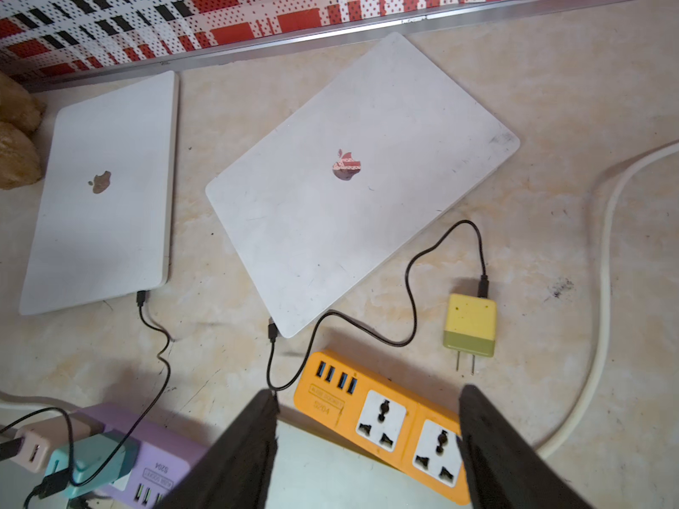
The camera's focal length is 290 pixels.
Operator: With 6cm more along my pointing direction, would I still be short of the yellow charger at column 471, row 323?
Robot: yes
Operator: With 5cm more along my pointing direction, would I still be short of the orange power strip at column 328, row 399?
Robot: yes
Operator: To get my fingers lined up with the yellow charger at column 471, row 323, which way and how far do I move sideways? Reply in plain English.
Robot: The lateral move that lines the hand up with the yellow charger at column 471, row 323 is 9.1cm right.
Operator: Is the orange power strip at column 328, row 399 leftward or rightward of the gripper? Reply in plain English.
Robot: To center on the orange power strip at column 328, row 399, the arm must translate left.
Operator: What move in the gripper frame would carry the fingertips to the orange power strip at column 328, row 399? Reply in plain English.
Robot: The fingertips will meet the orange power strip at column 328, row 399 after a gripper-frame move of 3.2cm left, 13.1cm down and 10.5cm forward.
